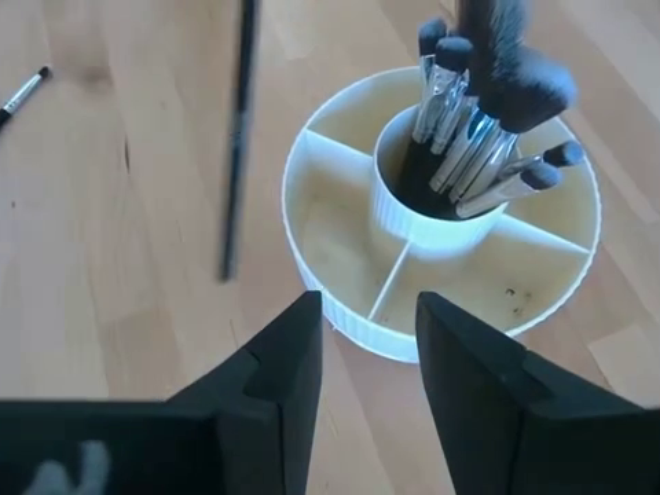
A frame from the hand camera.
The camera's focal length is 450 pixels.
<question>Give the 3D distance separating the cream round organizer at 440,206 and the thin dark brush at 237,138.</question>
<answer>21.3 cm</answer>
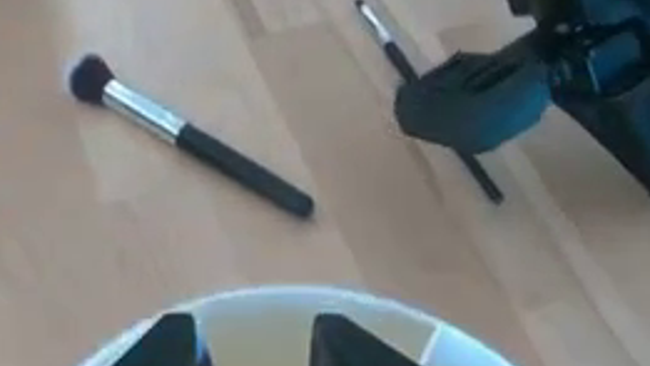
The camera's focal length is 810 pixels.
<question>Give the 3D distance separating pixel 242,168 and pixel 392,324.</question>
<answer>15.9 cm</answer>
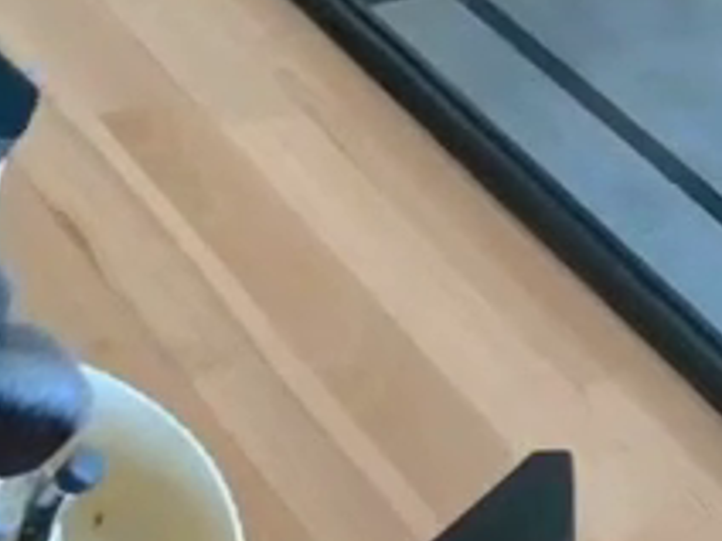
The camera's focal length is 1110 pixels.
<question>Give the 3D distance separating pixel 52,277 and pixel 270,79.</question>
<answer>19.0 cm</answer>
